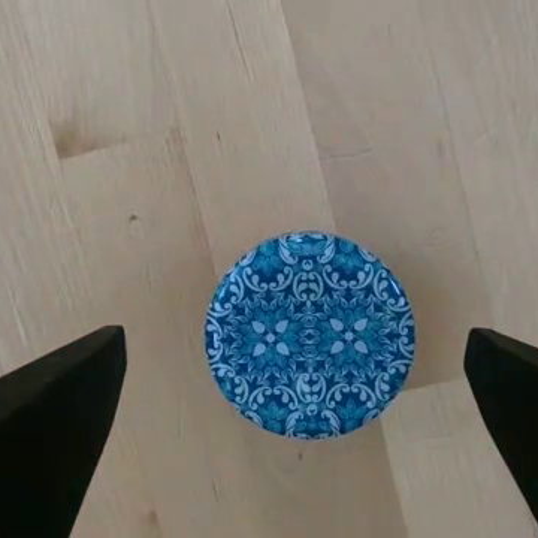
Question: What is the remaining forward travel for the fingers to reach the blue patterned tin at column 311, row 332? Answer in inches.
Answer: Still 1.1 inches.

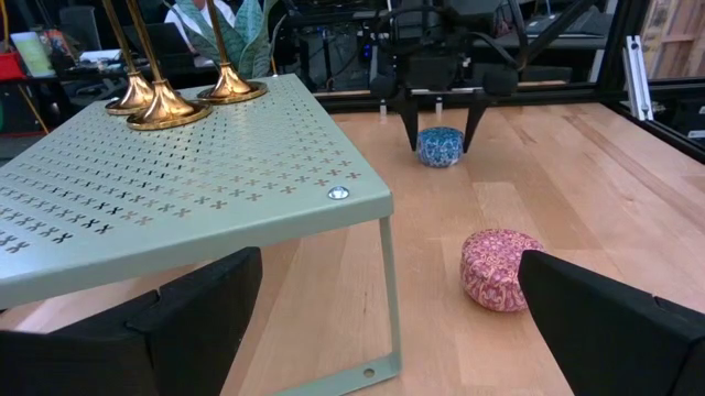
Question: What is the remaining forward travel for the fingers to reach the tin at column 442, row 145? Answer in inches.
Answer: Still 15.2 inches.

